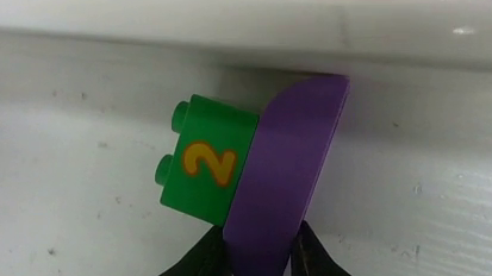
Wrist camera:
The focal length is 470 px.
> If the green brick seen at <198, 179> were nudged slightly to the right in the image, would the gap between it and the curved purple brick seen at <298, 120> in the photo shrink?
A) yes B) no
A)
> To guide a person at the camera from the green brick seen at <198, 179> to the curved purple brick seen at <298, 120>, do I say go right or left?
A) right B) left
A)
